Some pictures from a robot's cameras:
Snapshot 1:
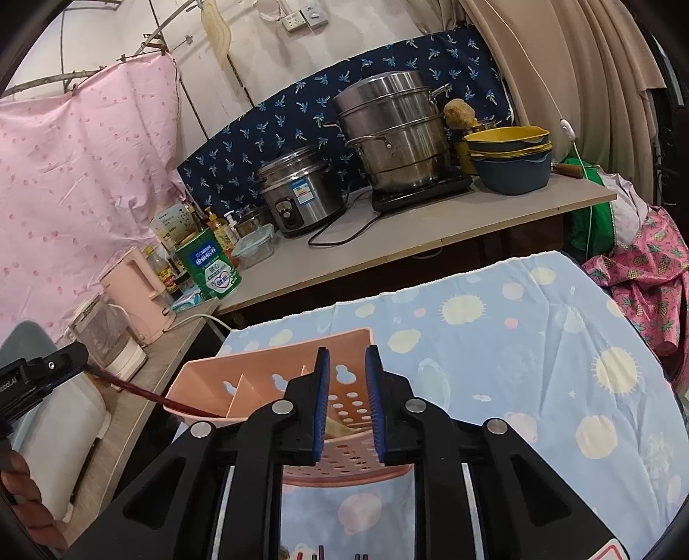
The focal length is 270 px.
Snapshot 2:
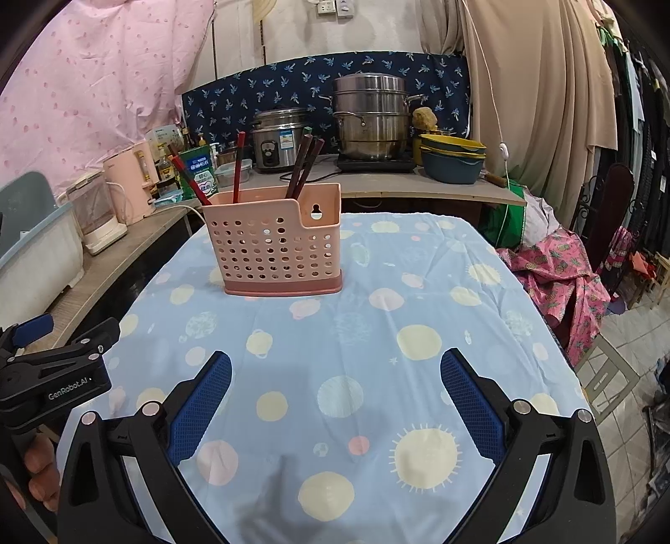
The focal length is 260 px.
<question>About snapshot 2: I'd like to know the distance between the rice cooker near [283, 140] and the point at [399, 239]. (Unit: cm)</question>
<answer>66.4 cm</answer>
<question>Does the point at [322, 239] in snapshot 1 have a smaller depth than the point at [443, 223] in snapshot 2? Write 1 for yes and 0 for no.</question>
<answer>0</answer>
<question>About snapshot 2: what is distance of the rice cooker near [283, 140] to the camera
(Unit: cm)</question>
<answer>86.4 cm</answer>
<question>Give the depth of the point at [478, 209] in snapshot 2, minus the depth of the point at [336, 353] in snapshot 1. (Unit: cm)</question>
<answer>60.0 cm</answer>
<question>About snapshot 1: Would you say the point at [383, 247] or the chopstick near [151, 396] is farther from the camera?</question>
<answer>The point at [383, 247]</answer>
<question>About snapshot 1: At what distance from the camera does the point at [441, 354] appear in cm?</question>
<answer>30.3 cm</answer>
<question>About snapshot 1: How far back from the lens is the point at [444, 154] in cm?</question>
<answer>62.6 cm</answer>
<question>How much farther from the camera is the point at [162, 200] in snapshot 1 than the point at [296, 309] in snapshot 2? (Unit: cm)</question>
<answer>60.1 cm</answer>
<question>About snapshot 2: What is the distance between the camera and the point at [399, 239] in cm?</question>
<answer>49.6 cm</answer>
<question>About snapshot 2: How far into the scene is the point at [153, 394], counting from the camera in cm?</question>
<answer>23.4 cm</answer>
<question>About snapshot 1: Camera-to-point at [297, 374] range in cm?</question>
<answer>21.0 cm</answer>
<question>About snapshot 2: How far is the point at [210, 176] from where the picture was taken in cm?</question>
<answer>74.5 cm</answer>
